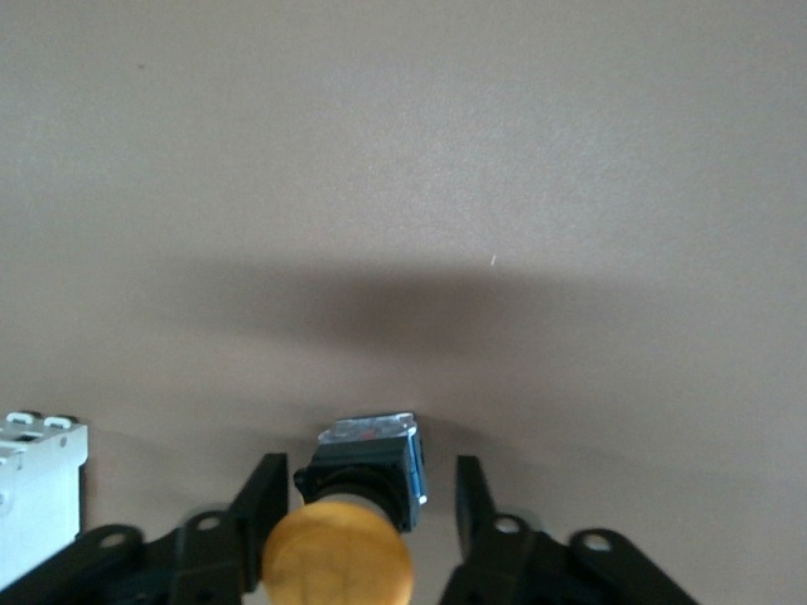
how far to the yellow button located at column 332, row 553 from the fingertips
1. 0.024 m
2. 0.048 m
2
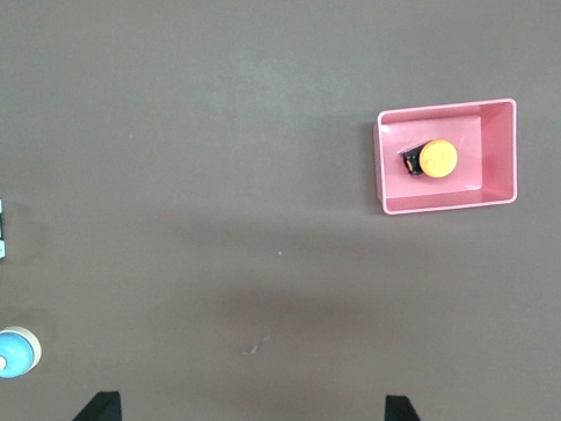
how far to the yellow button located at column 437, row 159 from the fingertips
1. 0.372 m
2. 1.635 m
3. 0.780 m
1
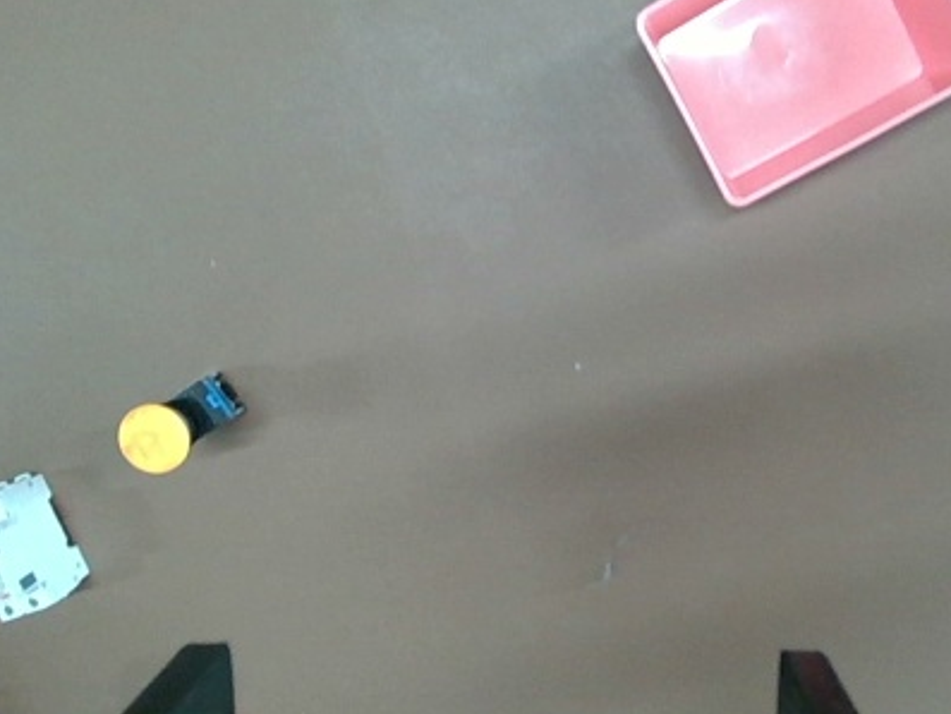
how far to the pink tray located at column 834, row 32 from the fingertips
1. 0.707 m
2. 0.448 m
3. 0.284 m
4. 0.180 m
2
